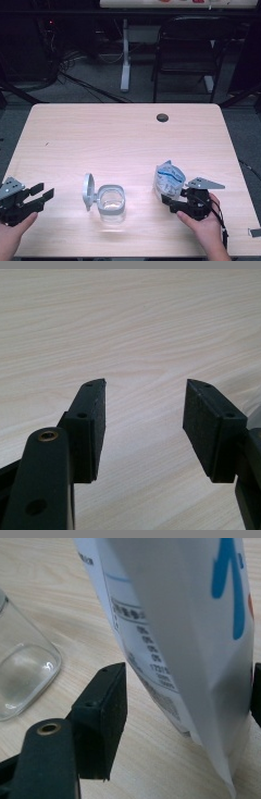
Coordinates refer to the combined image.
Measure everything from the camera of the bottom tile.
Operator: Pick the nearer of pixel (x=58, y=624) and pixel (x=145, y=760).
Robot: pixel (x=145, y=760)
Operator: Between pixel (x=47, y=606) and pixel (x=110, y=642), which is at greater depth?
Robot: pixel (x=47, y=606)
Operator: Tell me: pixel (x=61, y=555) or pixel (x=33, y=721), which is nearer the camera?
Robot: pixel (x=33, y=721)
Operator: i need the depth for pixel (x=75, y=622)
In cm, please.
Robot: roughly 24.8 centimetres
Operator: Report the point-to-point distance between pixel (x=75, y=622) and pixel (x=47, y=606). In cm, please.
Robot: roughly 5.6 centimetres
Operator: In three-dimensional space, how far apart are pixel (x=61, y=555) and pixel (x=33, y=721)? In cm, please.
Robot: roughly 24.4 centimetres
